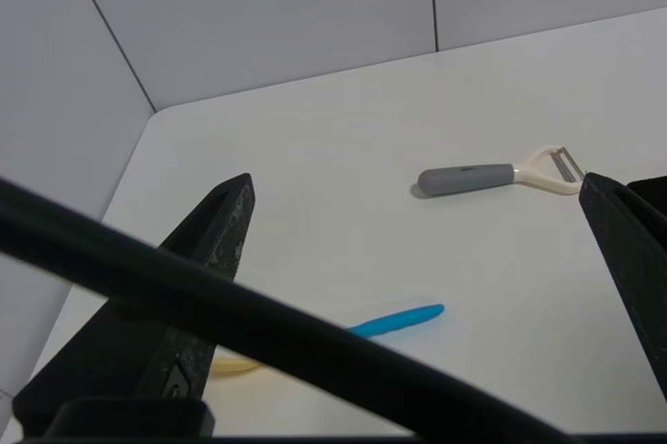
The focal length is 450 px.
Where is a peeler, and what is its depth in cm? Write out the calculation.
Pixel: (451, 179)
Edge pixels: (423, 171), (581, 169)
Apparent size = sqrt((581 - 423)^2 + (171 - 169)^2) = 158 px
Actual size: about 14.0 cm
Depth = focal length * actual size / apparent size = 450 * 14.0 / 158 = 39.9 cm
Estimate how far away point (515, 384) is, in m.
0.273
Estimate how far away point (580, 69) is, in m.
0.525
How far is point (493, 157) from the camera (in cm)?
43.5
